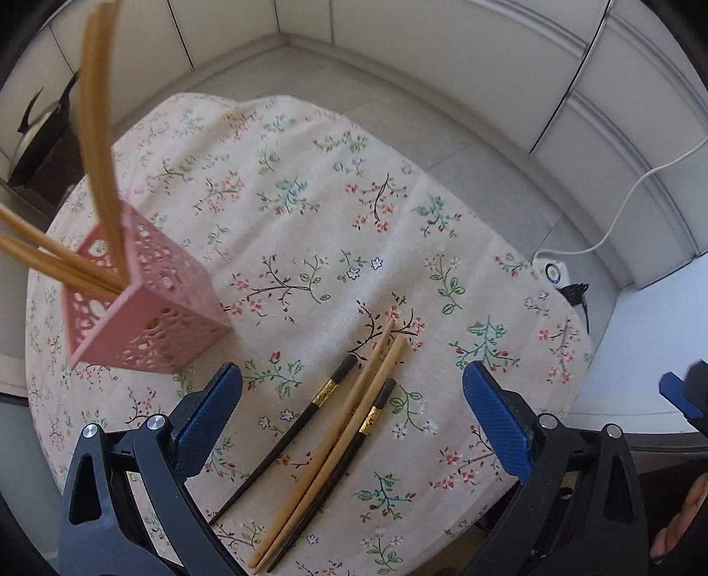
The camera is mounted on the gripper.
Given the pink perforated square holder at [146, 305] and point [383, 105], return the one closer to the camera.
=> the pink perforated square holder at [146, 305]
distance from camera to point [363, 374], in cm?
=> 17.4 centimetres
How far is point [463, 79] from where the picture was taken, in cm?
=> 46.4 centimetres
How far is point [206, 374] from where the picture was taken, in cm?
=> 17.5 centimetres
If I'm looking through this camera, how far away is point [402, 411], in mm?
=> 169 millimetres
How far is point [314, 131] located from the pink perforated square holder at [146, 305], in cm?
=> 23.3 centimetres
